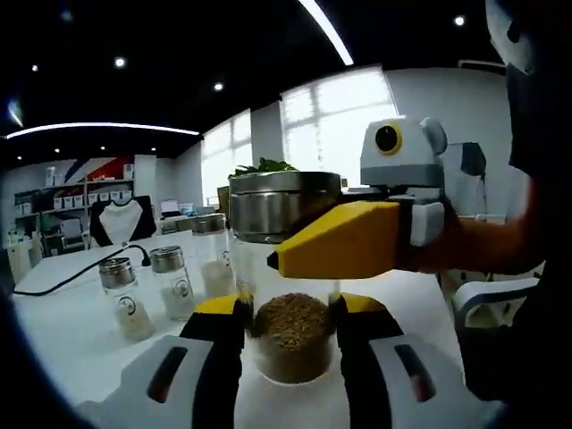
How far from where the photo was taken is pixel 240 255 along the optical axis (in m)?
0.08

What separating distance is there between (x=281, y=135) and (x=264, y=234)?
2.87 metres

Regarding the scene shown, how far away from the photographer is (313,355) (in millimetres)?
80

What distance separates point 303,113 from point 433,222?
2.85m

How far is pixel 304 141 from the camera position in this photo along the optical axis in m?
2.55

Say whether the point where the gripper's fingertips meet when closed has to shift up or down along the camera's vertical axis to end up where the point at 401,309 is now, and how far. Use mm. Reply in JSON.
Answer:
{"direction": "down", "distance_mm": 63}

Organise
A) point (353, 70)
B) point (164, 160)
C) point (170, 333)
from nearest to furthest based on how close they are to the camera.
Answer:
point (170, 333), point (353, 70), point (164, 160)

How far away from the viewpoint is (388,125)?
0.432ft

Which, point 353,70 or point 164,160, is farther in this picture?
point 164,160

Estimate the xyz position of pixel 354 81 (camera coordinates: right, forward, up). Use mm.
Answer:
(873, 2044, 1835)

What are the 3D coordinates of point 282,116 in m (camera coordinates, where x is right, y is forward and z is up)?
(-0.140, 2.676, 1.519)

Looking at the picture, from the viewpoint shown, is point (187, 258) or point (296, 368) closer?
point (296, 368)

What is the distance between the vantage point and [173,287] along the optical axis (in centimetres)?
17.0

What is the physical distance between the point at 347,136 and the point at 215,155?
262.3 cm

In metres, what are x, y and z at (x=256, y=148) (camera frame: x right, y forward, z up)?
(-0.569, 2.908, 1.054)

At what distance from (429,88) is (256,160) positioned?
2.82 meters

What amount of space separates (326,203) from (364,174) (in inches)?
4.08

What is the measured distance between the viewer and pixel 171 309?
6.38 inches

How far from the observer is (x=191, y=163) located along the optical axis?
3955 millimetres

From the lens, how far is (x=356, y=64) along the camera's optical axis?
1.94 meters

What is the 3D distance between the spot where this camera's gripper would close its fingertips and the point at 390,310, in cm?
14.4

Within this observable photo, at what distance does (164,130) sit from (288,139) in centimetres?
300.7

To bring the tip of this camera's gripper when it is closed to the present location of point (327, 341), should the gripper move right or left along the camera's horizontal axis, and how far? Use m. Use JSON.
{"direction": "right", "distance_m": 0.022}

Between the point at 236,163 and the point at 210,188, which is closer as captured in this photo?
the point at 236,163

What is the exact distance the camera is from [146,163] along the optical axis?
3898 mm

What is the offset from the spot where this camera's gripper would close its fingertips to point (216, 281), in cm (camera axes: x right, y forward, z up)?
(-10.1, 10.8, -4.4)

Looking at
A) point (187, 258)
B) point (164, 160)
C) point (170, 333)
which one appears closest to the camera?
point (170, 333)
